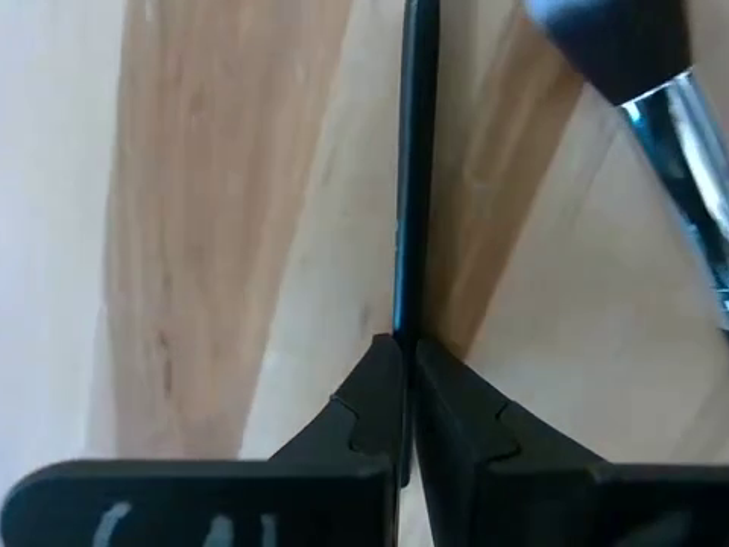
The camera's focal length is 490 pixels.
Depth reading at the surface at (687, 420)? Answer: 7.4 cm.
Distance from camera to the silver ferrule at (719, 228): does it exceed 4 cm? Answer: Yes.
what is distance of the thin dark brush handle at (407, 213) to the camera Answer: 7.3 cm.
Which is the far one, the surface at (287, 313) or the surface at (374, 433)? Answer: The surface at (287, 313).
Compared with the surface at (105, 55), is the surface at (492, 505) farther from the camera? Answer: No.
In the actual world, the thin dark brush handle at (407, 213) is how far from the silver ferrule at (719, 228)? Answer: 4.1 cm.
Distance of the surface at (374, 433) relative to the surface at (400, 389)? Answer: 1.5 cm.
